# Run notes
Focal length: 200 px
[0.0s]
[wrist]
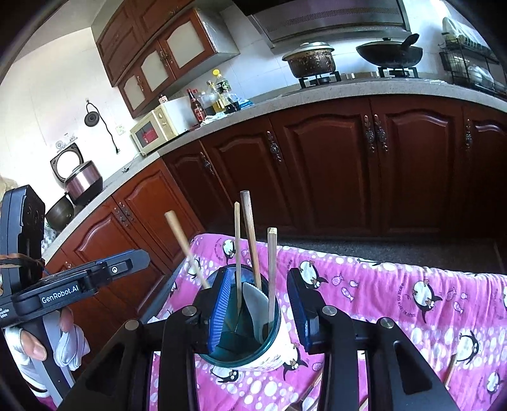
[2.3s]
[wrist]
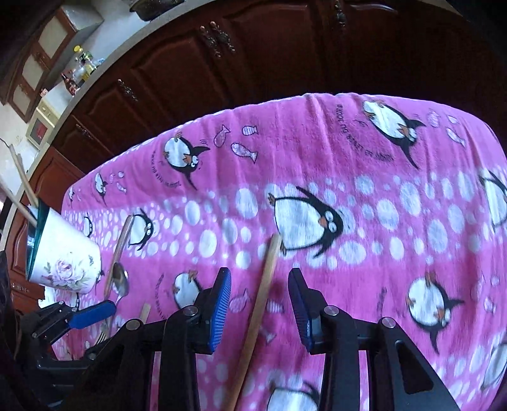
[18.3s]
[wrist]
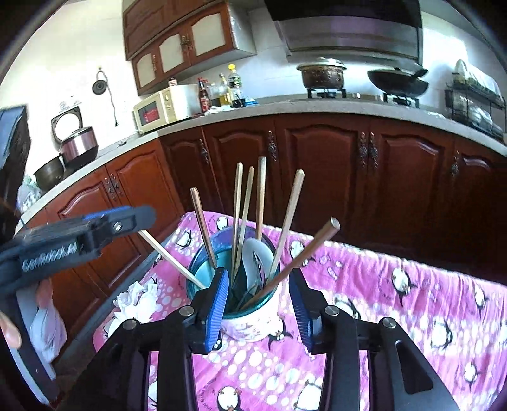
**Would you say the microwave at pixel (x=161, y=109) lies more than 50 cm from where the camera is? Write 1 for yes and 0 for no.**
1

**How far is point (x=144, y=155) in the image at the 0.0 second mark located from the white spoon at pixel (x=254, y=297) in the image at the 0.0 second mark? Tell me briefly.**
Estimated: 168.5 cm.

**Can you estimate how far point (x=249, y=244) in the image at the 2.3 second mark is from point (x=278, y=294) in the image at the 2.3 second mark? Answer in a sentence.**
They're about 4.5 cm apart.

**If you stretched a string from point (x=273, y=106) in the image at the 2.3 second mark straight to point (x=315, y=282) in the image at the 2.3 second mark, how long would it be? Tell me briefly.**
14.2 cm or so.

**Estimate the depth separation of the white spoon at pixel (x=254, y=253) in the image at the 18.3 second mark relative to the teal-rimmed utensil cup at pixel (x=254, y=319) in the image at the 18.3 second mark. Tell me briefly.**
About 4.1 cm.

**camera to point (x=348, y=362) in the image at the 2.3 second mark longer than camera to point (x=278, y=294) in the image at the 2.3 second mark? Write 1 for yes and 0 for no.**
0

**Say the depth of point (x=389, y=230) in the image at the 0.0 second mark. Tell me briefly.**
Depth: 79.3 cm.

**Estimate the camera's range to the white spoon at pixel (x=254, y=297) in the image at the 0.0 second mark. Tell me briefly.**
Maybe 21.5 cm.

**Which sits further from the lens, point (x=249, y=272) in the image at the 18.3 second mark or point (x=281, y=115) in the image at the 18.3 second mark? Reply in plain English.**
Looks like point (x=281, y=115) in the image at the 18.3 second mark.

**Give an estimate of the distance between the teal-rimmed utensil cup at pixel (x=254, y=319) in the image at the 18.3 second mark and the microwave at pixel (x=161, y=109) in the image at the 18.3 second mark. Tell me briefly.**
Around 149.5 cm, point to point.

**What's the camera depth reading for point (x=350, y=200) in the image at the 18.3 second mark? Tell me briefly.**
Approximately 81.3 cm.

